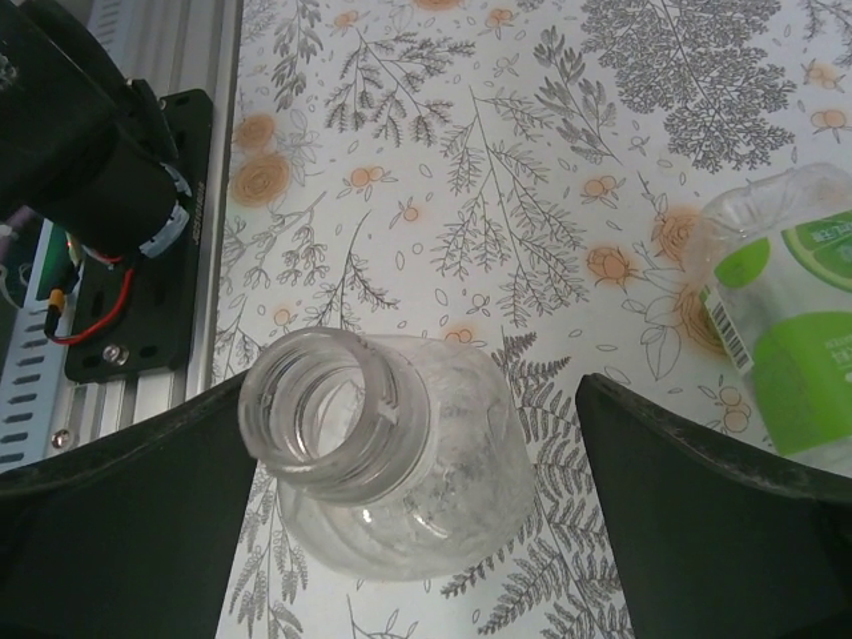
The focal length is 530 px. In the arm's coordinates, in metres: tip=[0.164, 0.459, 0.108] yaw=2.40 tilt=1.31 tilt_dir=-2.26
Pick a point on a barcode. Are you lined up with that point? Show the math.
Barcode: at (724, 326)
Where the gripper would land if it went straight down: (466, 448)
Gap right in the picture ≈ 0.109 m
Gap up in the picture ≈ 0.038 m
Picture right, in the arm's axes = (cos(yaw), sin(yaw)) = (cos(2.40), sin(2.40)) = (-0.737, 0.675)
Picture up, in the arm's axes = (-sin(yaw), cos(yaw)) = (-0.675, -0.737)
Move = gap right × picture right + gap up × picture up = 0.109 × (-0.737, 0.675) + 0.038 × (-0.675, -0.737) = (-0.106, 0.046) m
Goal = tip + move = (0.164, 0.459) + (-0.106, 0.046) = (0.058, 0.505) m
Length of the move = √((-0.106)² + 0.046²) = 0.116 m
Lined up (within 0.02 m)? 0.116 ≥ 0.02, so no
